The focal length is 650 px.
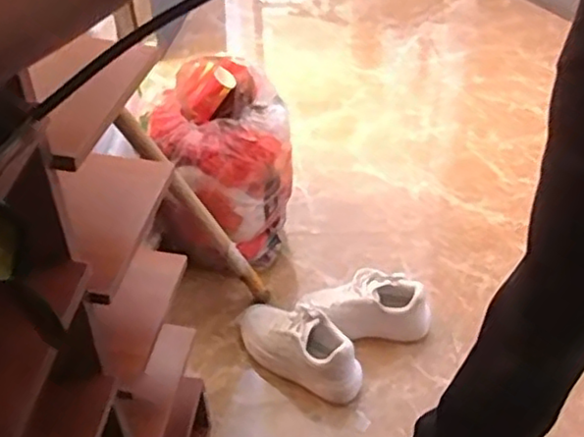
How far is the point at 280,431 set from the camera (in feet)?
3.29

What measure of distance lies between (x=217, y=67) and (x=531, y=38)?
1201mm

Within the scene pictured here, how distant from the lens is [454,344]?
111.2 cm

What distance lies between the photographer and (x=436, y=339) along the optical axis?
1.12 meters

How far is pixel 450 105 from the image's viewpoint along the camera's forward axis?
5.670 feet

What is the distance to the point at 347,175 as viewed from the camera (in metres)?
1.51

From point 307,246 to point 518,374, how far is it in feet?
2.37

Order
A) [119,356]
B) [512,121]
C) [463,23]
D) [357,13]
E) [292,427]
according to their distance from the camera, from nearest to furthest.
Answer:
[119,356]
[292,427]
[512,121]
[463,23]
[357,13]

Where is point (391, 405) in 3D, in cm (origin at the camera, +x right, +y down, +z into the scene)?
(15.7, 29.6, 102.5)

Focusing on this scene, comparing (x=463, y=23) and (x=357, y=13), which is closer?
(x=463, y=23)

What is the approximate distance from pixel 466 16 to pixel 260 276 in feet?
4.66

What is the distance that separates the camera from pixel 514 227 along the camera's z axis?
50.58 inches

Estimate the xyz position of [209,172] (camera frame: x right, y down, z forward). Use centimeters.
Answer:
(-13.4, -7.5, 105.5)

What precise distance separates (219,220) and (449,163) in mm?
676

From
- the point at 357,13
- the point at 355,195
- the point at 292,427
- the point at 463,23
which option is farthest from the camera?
the point at 357,13

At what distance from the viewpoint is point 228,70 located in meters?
1.12

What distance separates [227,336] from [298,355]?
0.545 ft

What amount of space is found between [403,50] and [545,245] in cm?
168.7

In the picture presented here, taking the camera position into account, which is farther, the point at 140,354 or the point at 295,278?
the point at 295,278

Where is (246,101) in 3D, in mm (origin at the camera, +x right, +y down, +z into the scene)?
(-76, -197, 1095)

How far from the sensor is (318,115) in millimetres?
1791

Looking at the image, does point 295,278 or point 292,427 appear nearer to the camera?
point 292,427

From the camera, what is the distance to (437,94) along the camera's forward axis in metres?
1.79
